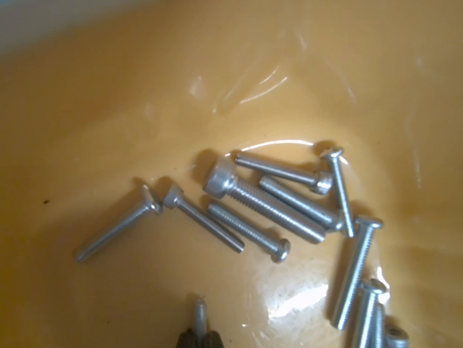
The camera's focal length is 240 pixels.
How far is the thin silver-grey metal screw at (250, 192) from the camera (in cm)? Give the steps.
Real span ≈ 4.9 cm
Edge pixels: (209, 172), (325, 230)
Apparent span = sqrt((325 - 209)^2 + (230 - 172)^2) = 130 px
Depth = focal length * real span / apparent span = 240 * 4.9 / 130 = 9.0 cm
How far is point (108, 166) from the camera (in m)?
0.09
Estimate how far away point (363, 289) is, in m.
0.09
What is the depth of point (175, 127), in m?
0.09
